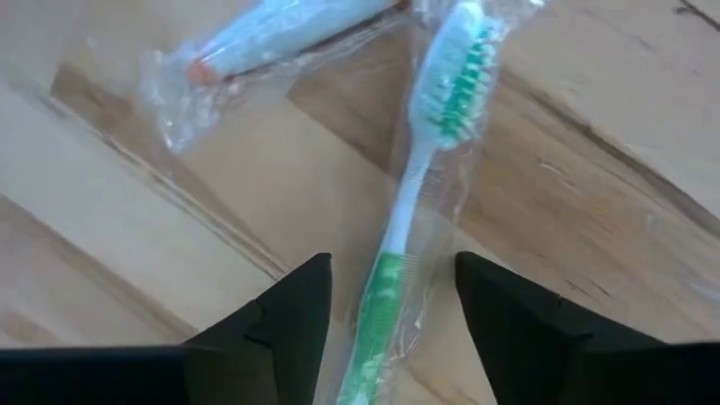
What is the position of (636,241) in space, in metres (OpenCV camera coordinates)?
(0.061, 0.009, 0.081)

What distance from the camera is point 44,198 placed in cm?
9.2

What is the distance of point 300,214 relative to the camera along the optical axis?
3.40 inches

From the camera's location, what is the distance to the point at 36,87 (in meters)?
0.083

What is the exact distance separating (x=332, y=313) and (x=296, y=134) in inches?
1.82

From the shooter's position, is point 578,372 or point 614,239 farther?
point 614,239

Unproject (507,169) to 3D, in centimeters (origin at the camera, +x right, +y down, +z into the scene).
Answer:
(3.1, -0.7, 7.9)

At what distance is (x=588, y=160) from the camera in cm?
7.7

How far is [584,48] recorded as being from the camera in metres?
0.071

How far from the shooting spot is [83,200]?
91mm

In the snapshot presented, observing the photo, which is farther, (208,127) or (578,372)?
(208,127)

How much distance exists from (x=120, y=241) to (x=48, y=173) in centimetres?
2.4

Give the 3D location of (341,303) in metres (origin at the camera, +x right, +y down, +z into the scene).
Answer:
(-0.007, 0.026, 0.093)

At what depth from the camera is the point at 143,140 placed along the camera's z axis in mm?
84

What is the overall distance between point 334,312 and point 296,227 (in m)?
0.025

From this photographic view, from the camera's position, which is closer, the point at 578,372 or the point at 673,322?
the point at 578,372

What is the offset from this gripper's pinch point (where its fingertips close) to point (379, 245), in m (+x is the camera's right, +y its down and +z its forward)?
(-0.008, -0.008, -0.022)

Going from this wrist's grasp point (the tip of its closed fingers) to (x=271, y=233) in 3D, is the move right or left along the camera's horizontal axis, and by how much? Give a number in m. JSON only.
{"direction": "left", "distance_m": 0.034}

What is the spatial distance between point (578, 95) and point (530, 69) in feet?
0.037

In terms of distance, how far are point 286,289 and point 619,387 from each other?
59 mm

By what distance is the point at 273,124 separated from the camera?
0.081 m

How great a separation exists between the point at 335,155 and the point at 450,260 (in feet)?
0.122

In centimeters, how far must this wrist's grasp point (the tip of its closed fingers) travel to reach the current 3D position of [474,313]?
2.7

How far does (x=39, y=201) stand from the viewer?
9.2 cm

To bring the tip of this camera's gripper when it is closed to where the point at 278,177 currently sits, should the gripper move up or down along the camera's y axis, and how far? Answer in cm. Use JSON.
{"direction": "up", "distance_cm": 2.4}
